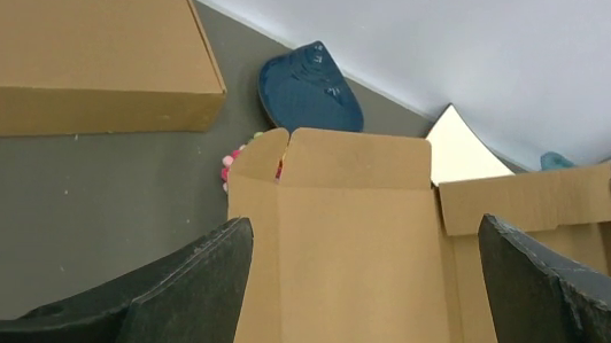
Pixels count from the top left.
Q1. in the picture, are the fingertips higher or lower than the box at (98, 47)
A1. lower

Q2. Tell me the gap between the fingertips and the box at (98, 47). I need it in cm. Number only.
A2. 37.1

